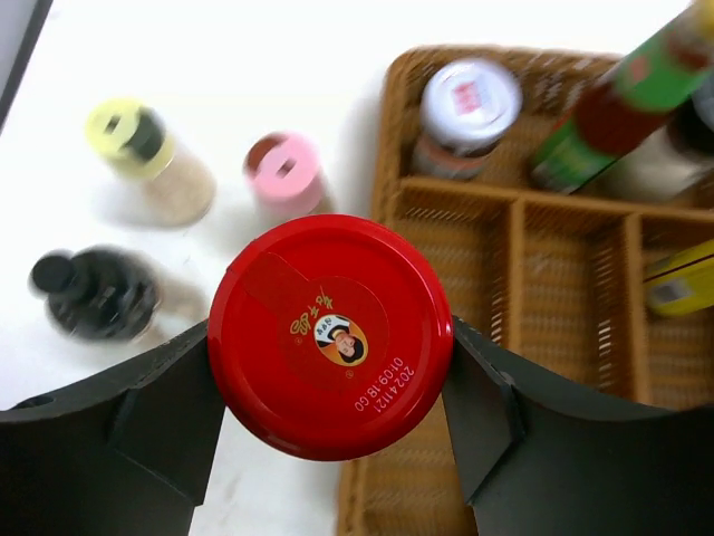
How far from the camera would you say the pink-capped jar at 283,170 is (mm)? 276
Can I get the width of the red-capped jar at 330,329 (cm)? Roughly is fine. 7
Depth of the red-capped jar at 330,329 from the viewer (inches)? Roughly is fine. 5
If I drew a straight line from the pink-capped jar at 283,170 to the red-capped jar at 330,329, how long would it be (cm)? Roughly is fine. 18
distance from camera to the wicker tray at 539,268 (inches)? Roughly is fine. 14
